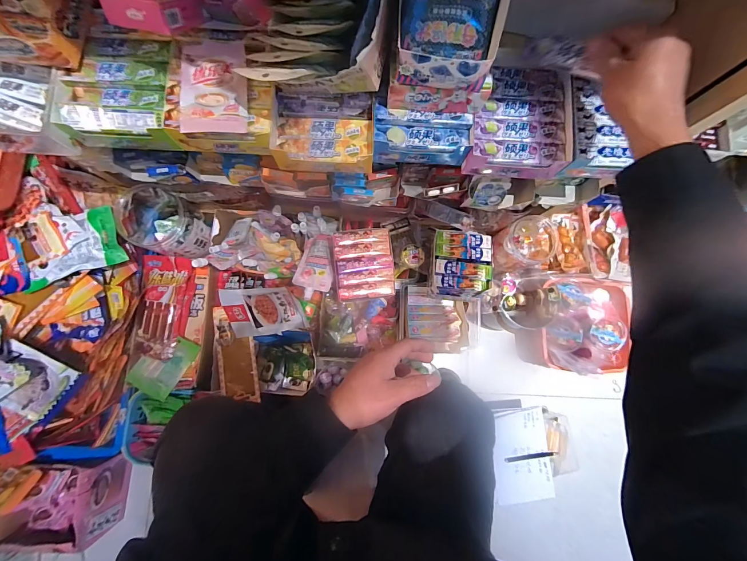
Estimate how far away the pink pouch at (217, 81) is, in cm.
40.3
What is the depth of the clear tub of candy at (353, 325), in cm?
83.1
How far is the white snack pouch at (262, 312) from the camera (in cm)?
75.5
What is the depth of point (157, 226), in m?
0.652
